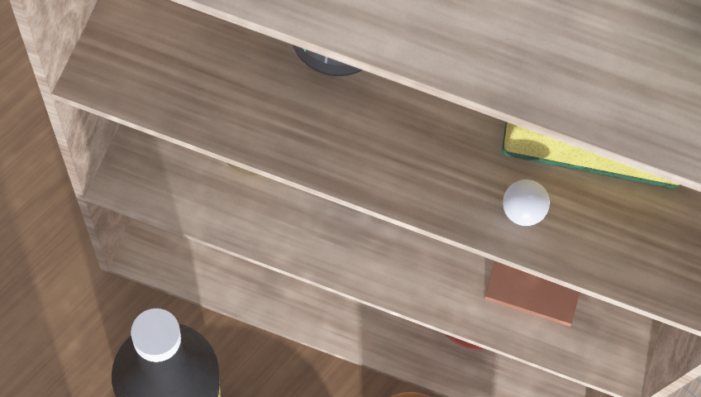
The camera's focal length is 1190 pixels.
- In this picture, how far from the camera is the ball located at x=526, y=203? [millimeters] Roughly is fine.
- ~705 mm
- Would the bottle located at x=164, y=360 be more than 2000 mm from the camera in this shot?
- No
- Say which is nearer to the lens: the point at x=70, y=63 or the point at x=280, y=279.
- The point at x=70, y=63
